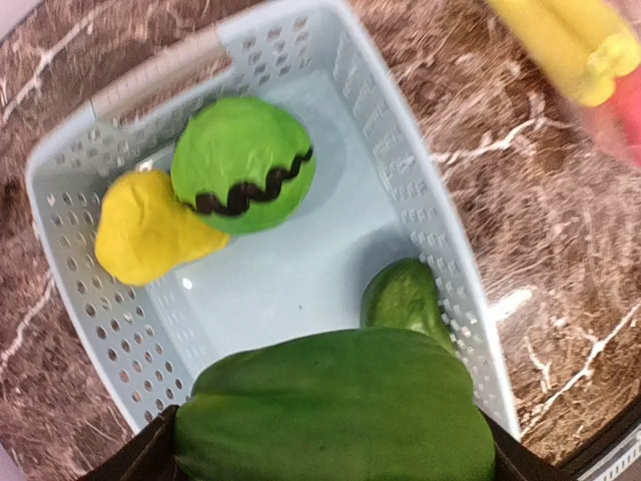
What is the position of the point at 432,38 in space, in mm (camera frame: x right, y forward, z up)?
(94, 225, 158)

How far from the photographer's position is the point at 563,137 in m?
0.227

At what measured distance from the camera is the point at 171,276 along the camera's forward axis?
0.239 metres

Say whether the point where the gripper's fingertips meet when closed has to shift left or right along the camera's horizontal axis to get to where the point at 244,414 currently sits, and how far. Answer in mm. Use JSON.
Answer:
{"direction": "left", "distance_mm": 17}

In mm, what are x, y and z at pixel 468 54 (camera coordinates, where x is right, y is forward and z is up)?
(124, 225, 148)

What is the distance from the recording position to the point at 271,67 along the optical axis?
0.196 metres

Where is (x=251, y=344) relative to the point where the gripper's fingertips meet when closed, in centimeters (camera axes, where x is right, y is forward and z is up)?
(-4.6, 14.9, -2.1)

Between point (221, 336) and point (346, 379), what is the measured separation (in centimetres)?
19.0

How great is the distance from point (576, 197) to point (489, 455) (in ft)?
0.868

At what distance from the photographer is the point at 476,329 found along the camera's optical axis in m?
0.167

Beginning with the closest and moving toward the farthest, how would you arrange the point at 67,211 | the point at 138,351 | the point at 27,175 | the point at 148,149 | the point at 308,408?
1. the point at 308,408
2. the point at 27,175
3. the point at 67,211
4. the point at 138,351
5. the point at 148,149

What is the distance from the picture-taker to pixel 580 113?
225 millimetres

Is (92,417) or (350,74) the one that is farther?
(92,417)

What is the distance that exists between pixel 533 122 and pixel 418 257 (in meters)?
0.150

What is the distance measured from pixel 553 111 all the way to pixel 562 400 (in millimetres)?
262

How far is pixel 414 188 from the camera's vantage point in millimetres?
177

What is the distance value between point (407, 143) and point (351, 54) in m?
0.059

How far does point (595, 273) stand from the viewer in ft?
0.766

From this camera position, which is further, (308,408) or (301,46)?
(301,46)

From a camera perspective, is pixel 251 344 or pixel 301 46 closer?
pixel 301 46

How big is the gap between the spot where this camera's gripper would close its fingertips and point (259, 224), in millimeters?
112

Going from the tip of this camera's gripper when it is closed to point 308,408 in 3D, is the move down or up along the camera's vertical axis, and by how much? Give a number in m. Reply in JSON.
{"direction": "up", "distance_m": 0.020}

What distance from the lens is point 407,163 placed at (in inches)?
6.69

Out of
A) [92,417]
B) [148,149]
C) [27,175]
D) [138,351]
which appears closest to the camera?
[27,175]

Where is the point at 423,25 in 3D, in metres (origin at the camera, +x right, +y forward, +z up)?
(0.088, 0.225, 0.170)

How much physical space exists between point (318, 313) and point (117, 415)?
0.214m

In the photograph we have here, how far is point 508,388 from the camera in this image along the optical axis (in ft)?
0.526
